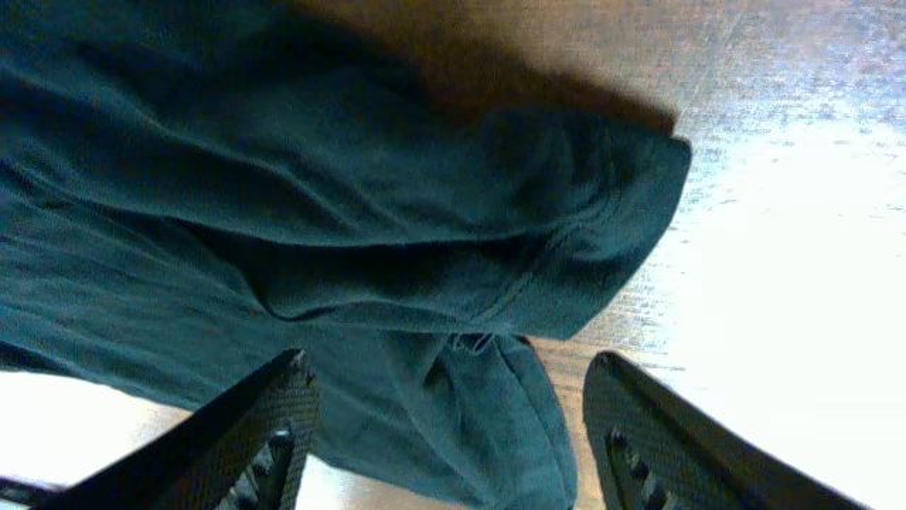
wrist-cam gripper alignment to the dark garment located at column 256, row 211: left 5.5 centimetres, up 2.7 centimetres
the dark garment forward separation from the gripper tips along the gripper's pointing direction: 5.3 centimetres
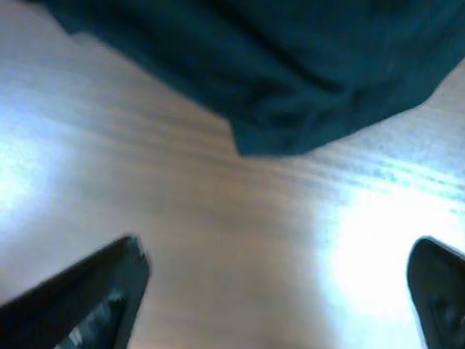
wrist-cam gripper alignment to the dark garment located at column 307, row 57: right 1.7 centimetres, up 4.7 centimetres
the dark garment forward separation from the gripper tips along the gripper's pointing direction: 13.3 centimetres
